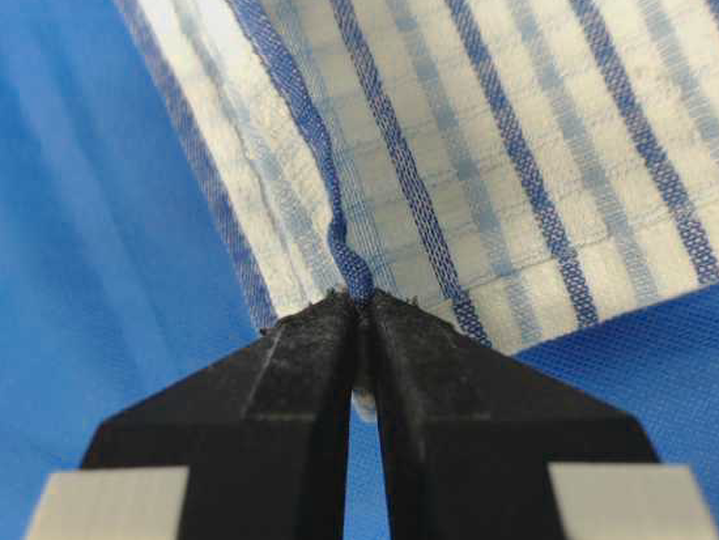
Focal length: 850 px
Is the spot at pixel (548, 188) at less than 10 centimetres from the camera? Reply YES or NO.
NO

Give me the direct distance from the towel seen at (498, 122) to the spot at pixel (705, 315). Answer in centimeters.
Best guess: 6.5 centimetres.

Tell me the distance from the viewpoint to the towel seen at (498, 122). Answer in centimeters.
Maybe 20.1 centimetres.

Roughly how far is the spot at pixel (30, 42) from the spot at pixel (507, 263) in the actual scene in centimeters?
Close to 14.1 centimetres.

Quick check: how far is the spot at pixel (548, 188) from the spot at pixel (50, 419) in centimeters?
It's about 14.3 centimetres.

Which has more distance from the camera: the spot at pixel (705, 315) or the spot at pixel (30, 42)?
That's the spot at pixel (30, 42).

Is the spot at pixel (405, 145) more than 50 centimetres from where the picture was taken? Reply YES or NO.
NO

Kindly provide the distance between the spot at pixel (405, 145) and the spot at pixel (18, 314). Answer in centimeters.
Close to 11.5 centimetres.

